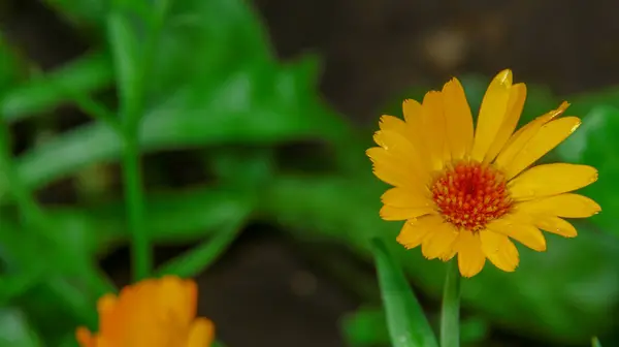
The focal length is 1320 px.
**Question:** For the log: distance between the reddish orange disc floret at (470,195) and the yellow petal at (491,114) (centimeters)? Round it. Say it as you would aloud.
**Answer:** Two centimetres

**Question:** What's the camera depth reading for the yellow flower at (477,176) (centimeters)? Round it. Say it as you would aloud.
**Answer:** Twenty-eight centimetres

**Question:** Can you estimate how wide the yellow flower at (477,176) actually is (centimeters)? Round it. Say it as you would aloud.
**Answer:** Five centimetres

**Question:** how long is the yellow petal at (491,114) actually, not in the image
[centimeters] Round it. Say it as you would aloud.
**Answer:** Two centimetres

